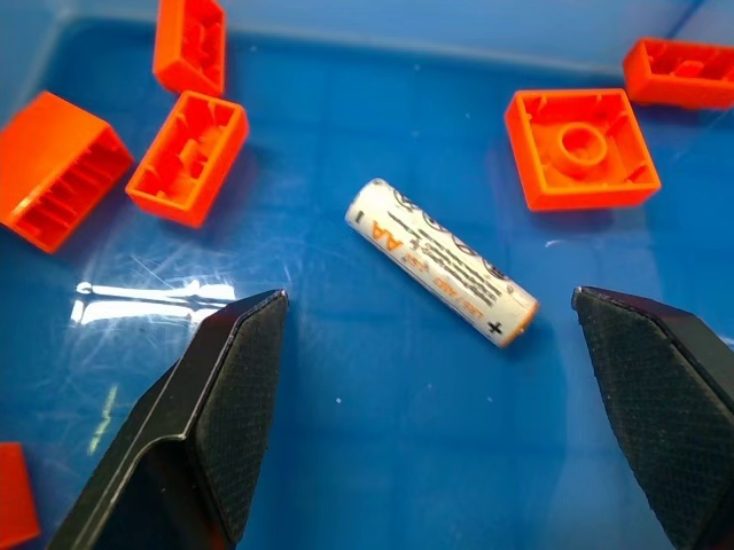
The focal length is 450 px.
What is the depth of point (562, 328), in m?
0.12
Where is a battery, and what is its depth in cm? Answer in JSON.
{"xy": [437, 258], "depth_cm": 10.8}
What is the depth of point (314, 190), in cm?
12.6
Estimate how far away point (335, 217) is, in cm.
12.4
